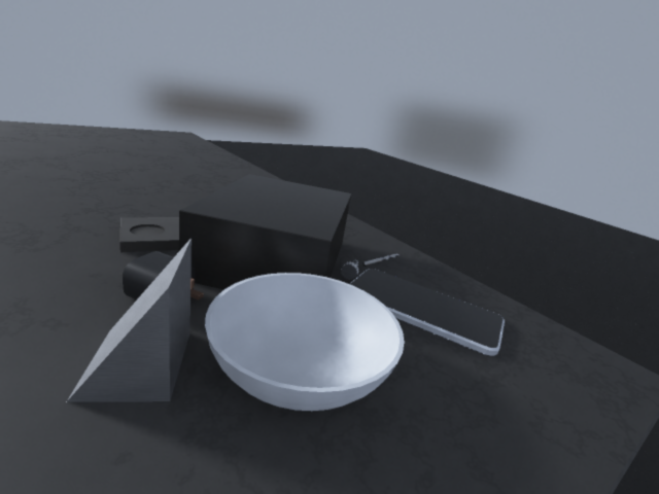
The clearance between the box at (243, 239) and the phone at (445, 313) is 0.7 inches.
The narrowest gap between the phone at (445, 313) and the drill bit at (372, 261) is 0.7 inches.
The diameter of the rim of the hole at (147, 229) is 1.4 inches.
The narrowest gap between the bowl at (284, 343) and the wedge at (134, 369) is 0.6 inches.
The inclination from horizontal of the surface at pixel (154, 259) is 0 degrees.
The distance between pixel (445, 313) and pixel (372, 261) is 4.9 inches.
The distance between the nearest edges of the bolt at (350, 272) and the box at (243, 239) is 0.4 inches.
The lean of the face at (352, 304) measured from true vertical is 23 degrees.
